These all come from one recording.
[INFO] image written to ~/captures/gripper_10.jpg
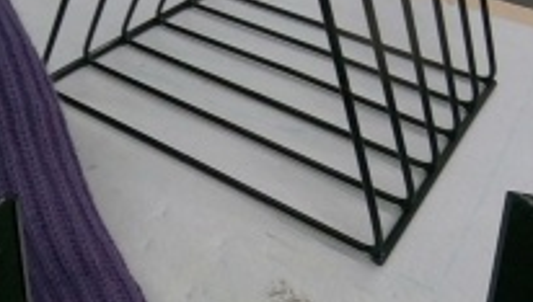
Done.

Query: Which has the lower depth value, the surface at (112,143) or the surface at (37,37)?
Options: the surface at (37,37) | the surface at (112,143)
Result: the surface at (112,143)
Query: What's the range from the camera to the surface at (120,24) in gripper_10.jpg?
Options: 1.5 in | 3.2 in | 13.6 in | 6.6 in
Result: 13.6 in
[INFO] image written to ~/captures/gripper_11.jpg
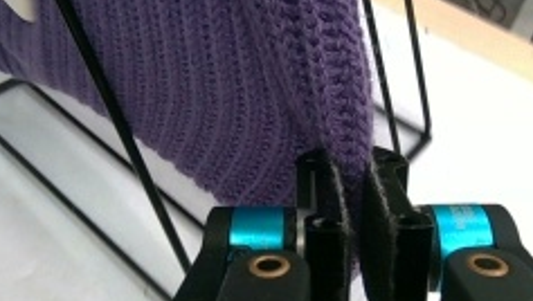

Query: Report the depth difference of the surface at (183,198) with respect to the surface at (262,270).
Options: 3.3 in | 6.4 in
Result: 6.4 in
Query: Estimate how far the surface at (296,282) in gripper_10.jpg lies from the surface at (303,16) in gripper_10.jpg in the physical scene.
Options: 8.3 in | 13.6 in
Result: 8.3 in
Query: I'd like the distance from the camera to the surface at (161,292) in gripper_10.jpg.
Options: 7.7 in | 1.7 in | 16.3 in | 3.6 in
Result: 7.7 in
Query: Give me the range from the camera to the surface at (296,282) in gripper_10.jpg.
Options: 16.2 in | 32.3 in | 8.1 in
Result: 8.1 in
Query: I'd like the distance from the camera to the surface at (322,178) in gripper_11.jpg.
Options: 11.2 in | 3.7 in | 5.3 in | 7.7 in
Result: 3.7 in
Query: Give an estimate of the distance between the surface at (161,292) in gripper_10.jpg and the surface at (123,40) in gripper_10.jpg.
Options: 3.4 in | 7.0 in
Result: 7.0 in
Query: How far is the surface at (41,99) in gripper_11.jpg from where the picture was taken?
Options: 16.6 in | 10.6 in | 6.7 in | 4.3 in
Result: 10.6 in
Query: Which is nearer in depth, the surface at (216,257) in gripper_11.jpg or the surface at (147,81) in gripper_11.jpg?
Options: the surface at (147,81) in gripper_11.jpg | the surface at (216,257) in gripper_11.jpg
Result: the surface at (216,257) in gripper_11.jpg
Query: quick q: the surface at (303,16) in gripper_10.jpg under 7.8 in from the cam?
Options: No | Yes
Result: No
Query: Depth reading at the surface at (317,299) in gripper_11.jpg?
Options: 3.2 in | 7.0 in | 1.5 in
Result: 3.2 in
